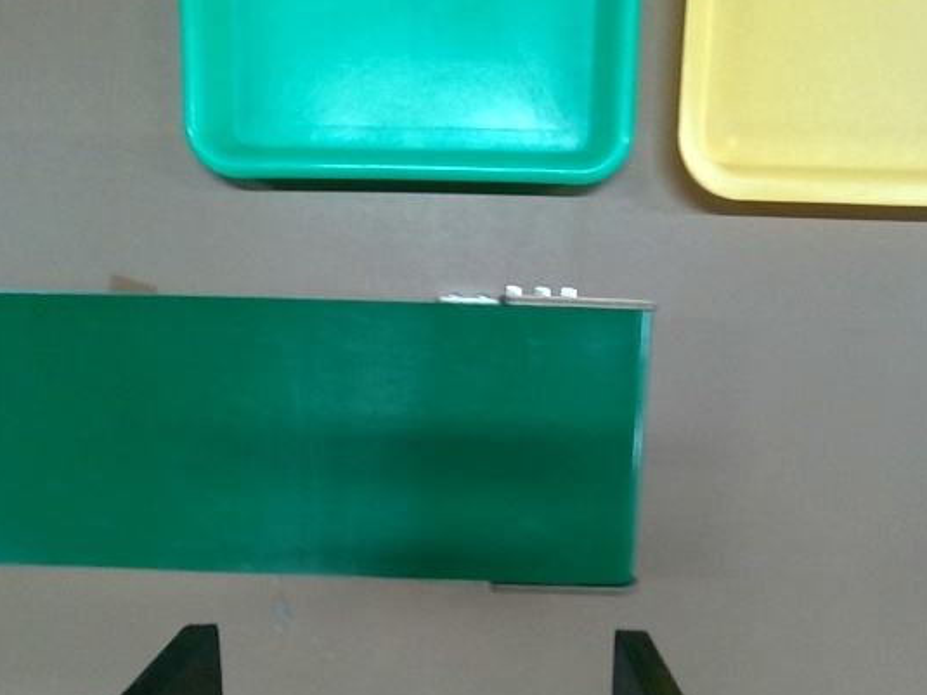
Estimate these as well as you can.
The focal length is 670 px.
<question>Left/right offset of the yellow tray @ (851, 106) with respect to the end effector (cm)?</question>
<answer>24.2 right</answer>
<question>Using the camera on my hand, how far up or down is the yellow tray @ (851, 106) from where I point (cm)?</question>
<answer>20.8 up</answer>
